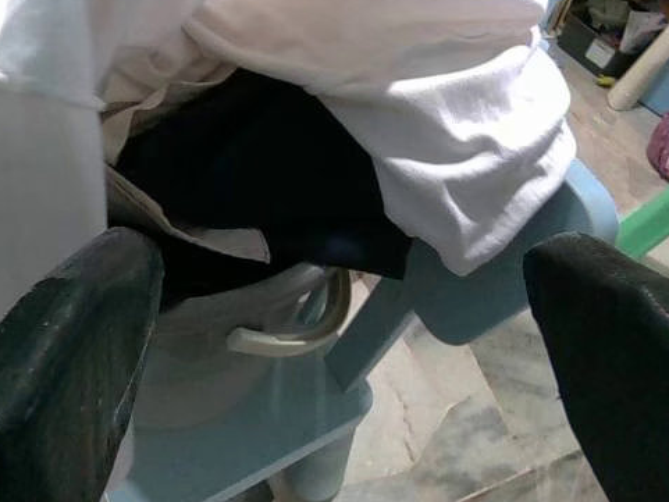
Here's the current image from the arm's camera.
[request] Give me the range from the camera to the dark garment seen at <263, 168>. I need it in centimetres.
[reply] 30 centimetres
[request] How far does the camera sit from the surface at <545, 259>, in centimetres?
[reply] 10 centimetres
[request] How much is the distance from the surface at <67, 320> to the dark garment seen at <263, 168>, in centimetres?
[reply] 24 centimetres
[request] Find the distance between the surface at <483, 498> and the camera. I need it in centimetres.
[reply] 88 centimetres
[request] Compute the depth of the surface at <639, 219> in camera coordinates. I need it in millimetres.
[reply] 921 millimetres
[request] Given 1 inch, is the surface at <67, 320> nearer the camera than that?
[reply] No
